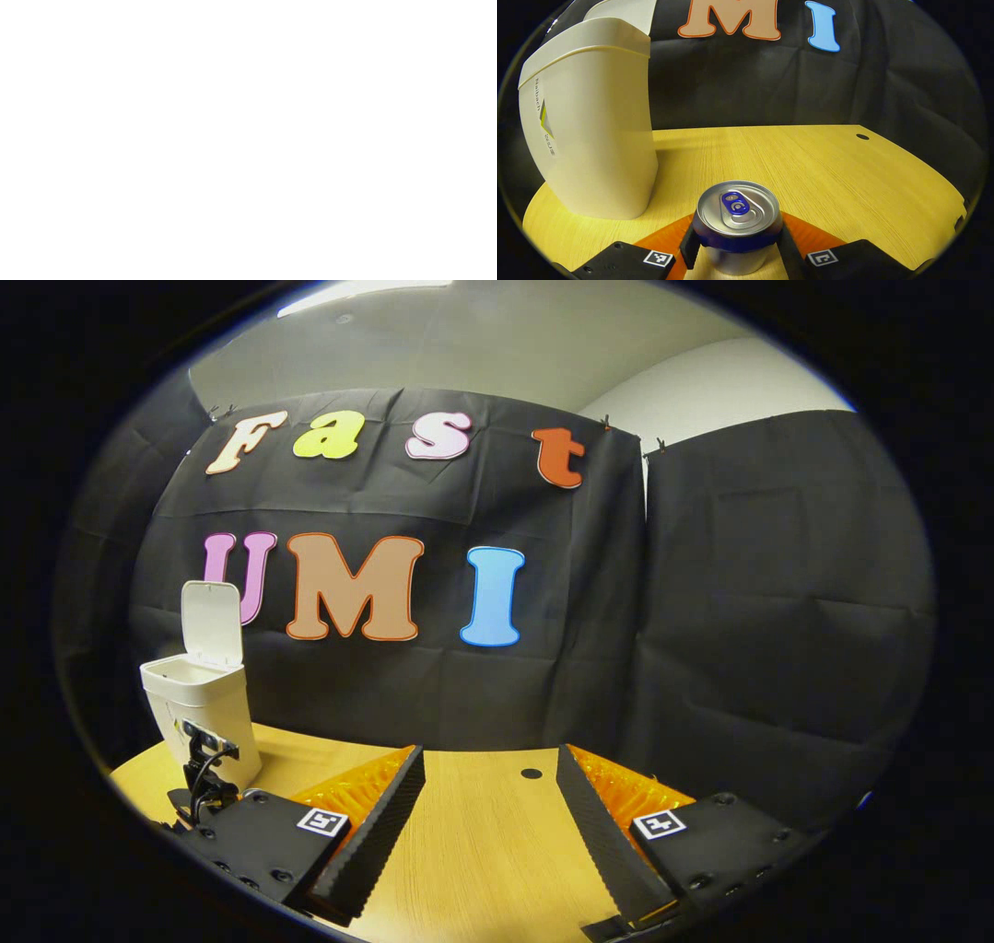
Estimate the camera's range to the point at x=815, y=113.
roughly 60.0cm

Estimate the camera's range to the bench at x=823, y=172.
roughly 30.8cm

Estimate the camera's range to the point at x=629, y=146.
roughly 16.7cm

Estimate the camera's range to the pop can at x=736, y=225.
roughly 9.1cm

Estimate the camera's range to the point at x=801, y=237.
roughly 8.9cm

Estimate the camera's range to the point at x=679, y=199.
roughly 22.7cm

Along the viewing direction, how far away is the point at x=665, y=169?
roughly 29.9cm

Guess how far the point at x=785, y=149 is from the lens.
roughly 40.6cm

